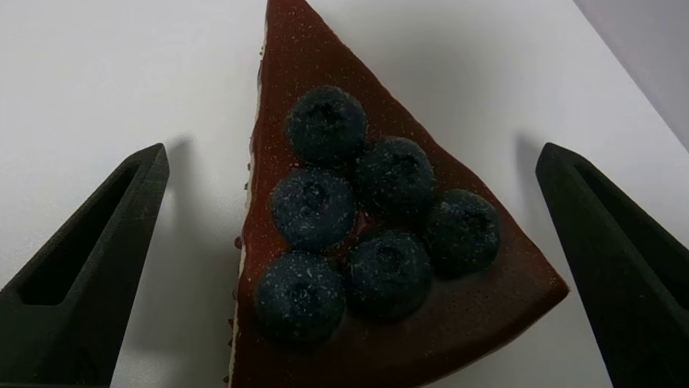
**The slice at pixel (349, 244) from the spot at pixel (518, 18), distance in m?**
I'd say 0.138 meters.

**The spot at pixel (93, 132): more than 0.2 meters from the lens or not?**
nope

